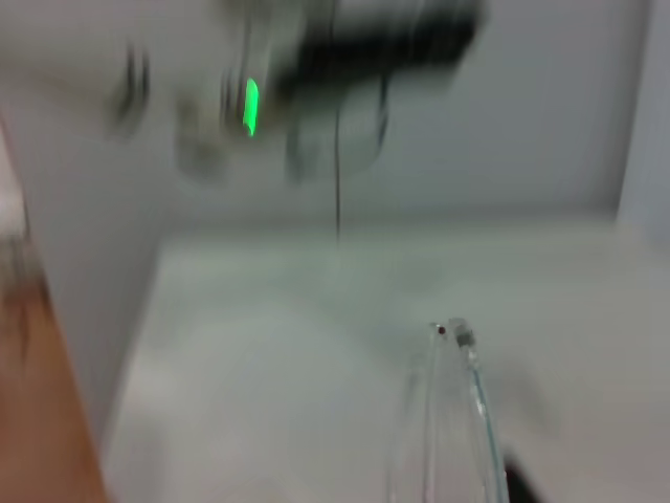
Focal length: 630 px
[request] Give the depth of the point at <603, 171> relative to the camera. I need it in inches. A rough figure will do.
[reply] 33 in
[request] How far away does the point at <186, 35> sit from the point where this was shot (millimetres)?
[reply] 702 mm
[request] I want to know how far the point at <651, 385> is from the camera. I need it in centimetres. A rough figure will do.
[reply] 50 cm
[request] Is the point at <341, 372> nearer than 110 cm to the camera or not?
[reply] yes
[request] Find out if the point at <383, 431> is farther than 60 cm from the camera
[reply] no
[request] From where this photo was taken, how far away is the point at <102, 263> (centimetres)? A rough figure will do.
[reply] 82 cm
